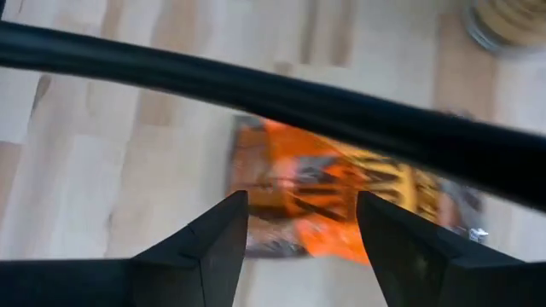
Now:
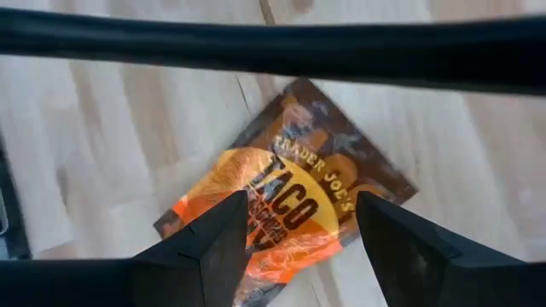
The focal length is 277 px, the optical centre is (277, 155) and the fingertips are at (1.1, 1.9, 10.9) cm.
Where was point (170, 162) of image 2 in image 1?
[158, 124]
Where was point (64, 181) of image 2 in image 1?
[46, 84]
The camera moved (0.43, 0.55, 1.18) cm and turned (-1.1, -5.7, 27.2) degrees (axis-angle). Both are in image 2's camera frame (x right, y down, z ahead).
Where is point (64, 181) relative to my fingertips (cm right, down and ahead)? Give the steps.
Same point in image 1: (46, 84)
Lens distortion: small, but there's too little parallax to triangulate reliably
Estimated depth ≈ 20.3 cm
Right of the camera ≈ -15.9 cm
Down from the camera ≈ 1.9 cm
Offset = (right, down, depth) - fingertips = (-15.9, 1.9, 20.3) - (1.1, 1.9, 10.9) = (-17.0, 0.0, 9.4) cm
Is that point where the fingertips would close? no
